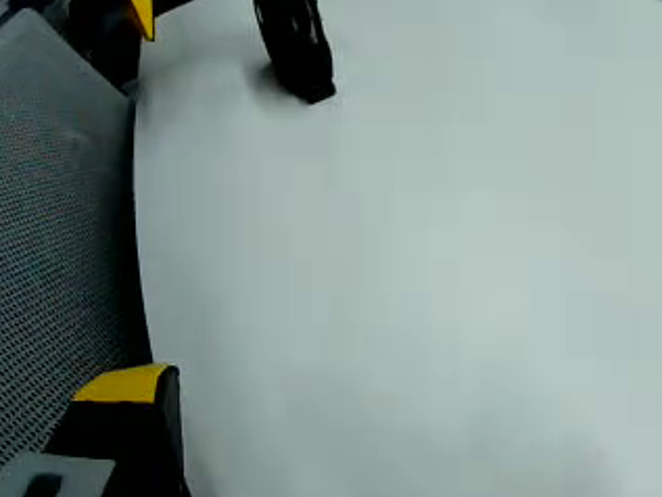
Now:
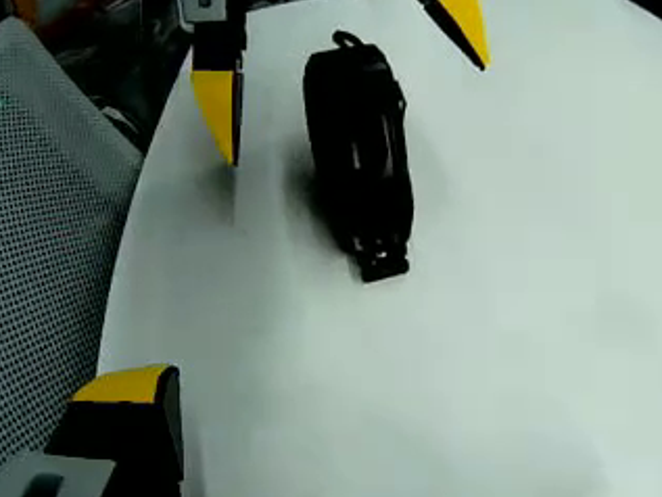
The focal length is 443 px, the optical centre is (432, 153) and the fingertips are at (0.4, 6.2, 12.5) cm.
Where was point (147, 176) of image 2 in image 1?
[140, 106]
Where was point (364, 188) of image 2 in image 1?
[301, 49]
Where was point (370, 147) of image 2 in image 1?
[302, 17]
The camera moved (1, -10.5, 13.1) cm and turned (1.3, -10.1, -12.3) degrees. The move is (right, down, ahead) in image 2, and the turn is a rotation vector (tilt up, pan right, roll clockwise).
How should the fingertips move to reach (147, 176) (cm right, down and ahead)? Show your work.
Same point in image 1: (140, 106)
Lens distortion: too large to triangulate
Depth by eye ≈ 27.6 cm
Right of the camera ≈ -20.9 cm
Down from the camera ≈ 1.6 cm
Offset = (right, down, depth) − fingertips = (-20.9, 1.6, 27.6) − (0.4, 6.2, 12.5) = (-21.3, -4.6, 15.1) cm
Between the fingers? no
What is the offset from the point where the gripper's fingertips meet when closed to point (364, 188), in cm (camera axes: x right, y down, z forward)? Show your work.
Same point in image 1: (301, 49)
Lens distortion: too large to triangulate
Depth by eye ≈ 19.9 cm
Right of the camera = (x − centre x) × depth / focal length = (364 − 432) × 19.9 / 443 = -3.1 cm
Down from the camera = (y − centre y) × depth / focal length = (188 − 153) × 19.9 / 443 = 1.6 cm
Offset = (right, down, depth) − fingertips = (-3.1, 1.6, 19.9) − (0.4, 6.2, 12.5) = (-3.5, -4.6, 7.4) cm
Between the fingers? no
